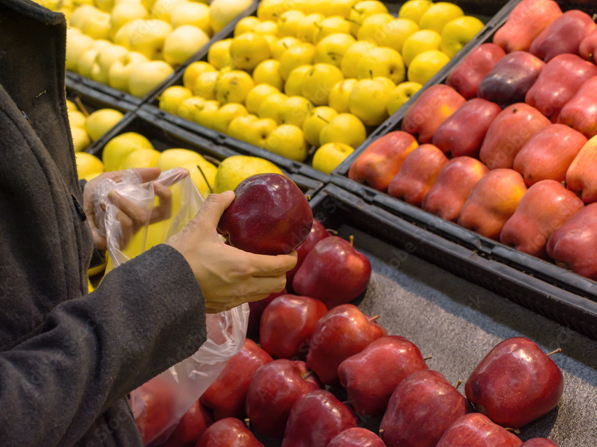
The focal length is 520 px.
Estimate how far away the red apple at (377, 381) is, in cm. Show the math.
Edge pixels: (347, 397), (420, 351)
Real size ≈ 24.0 cm
Apparent size = √((420 − 347)² + (397 − 351)²) = 86 px
Depth = focal length × real size ÷ apparent size = 520 × 24.0 ÷ 86 = 145.1 cm
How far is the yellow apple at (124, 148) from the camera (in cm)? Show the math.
Edge pixels: (104, 169), (148, 139)
Real size ≈ 29.5 cm
Apparent size = √((148 − 104)² + (169 − 139)²) = 53 px
Depth = focal length × real size ÷ apparent size = 520 × 29.5 ÷ 53 = 289.4 cm
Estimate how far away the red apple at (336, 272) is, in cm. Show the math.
Edge pixels: (339, 237), (302, 296)
Real size ≈ 24.3 cm
Apparent size = √((339 − 302)² + (296 − 237)²) = 70 px
Depth = focal length × real size ÷ apparent size = 520 × 24.3 ÷ 70 = 180.5 cm
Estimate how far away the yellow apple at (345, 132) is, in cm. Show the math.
Edge pixels: (319, 132), (366, 132)
Real size ≈ 22.1 cm
Apparent size = 366 − 319 = 47 px
Depth = focal length × real size ÷ apparent size = 520 × 22.1 ÷ 47 = 244.5 cm
